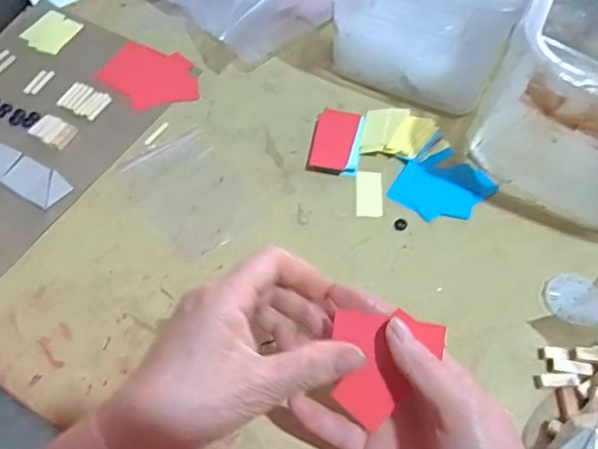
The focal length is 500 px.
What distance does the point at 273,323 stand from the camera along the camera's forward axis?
0.997 ft

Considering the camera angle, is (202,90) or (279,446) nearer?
(279,446)

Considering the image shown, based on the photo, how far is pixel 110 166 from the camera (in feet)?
1.414

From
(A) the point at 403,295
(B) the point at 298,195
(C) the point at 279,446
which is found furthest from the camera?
(B) the point at 298,195

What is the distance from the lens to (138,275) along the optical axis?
1.242 feet

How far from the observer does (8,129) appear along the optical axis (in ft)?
1.468

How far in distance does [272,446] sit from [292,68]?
35.1 centimetres

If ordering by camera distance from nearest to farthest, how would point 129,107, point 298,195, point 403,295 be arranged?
point 403,295 → point 298,195 → point 129,107

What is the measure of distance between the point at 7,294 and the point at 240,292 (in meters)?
0.210

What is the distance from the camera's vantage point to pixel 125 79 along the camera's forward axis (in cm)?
48.2

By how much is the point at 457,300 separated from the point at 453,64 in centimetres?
21.9

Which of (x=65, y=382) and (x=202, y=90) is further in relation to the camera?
(x=202, y=90)

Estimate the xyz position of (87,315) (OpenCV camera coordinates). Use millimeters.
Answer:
(-150, 65, 357)

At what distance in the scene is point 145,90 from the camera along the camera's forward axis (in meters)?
0.474

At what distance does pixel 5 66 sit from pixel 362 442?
0.473 meters

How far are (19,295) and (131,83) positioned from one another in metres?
0.223

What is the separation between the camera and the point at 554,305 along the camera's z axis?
37.0 cm

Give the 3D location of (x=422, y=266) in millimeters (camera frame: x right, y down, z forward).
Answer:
(96, 33, 387)

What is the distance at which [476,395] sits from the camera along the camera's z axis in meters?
0.243

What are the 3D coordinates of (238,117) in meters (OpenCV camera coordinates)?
(-0.057, -0.100, 0.467)

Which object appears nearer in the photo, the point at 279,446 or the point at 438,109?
the point at 279,446

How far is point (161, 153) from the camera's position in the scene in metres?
0.438

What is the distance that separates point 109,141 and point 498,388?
0.369 meters
